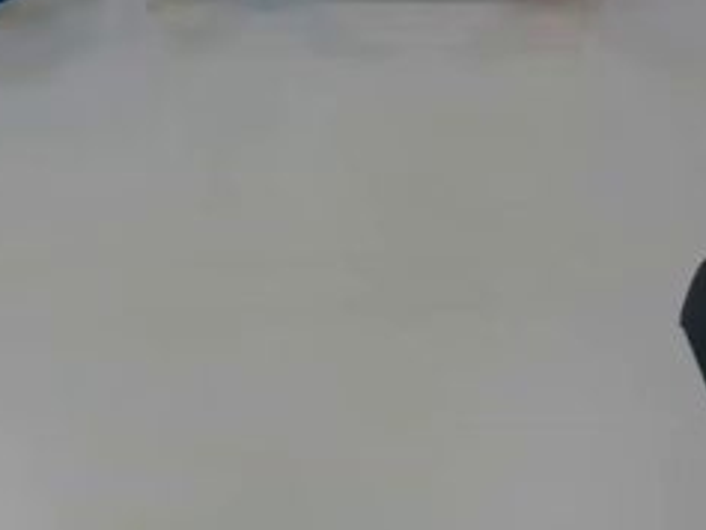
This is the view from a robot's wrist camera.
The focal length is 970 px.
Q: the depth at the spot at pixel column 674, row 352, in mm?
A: 330
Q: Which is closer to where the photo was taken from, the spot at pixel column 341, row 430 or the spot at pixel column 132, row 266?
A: spot at pixel column 341, row 430
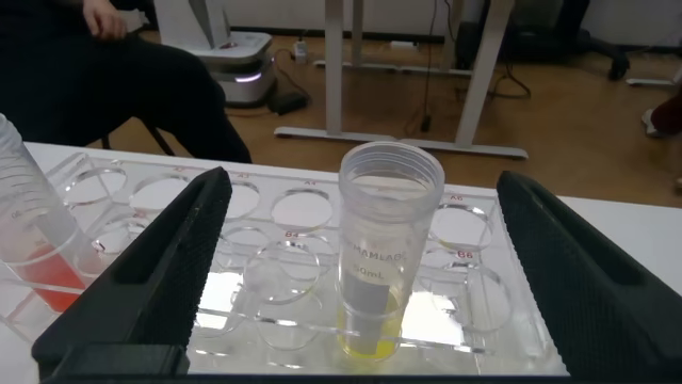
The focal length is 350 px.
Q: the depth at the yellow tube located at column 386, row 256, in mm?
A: 106
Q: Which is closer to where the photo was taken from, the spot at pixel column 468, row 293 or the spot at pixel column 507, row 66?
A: spot at pixel column 468, row 293
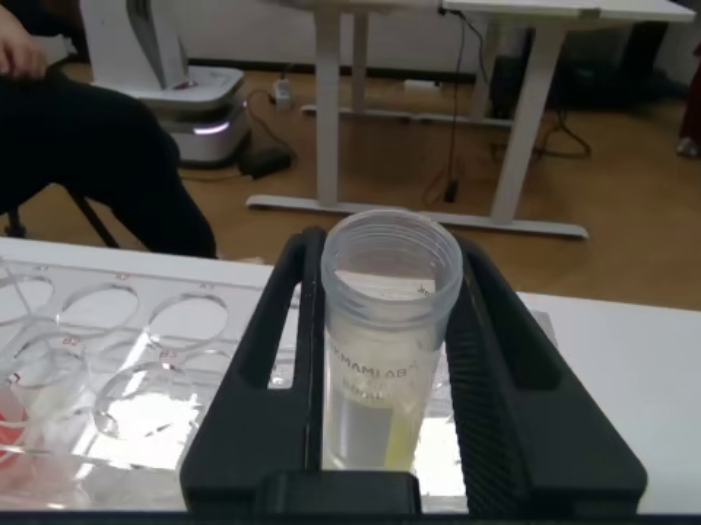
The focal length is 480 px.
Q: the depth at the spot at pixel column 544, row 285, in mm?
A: 1413
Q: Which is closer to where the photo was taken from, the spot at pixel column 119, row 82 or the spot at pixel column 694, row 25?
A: spot at pixel column 119, row 82
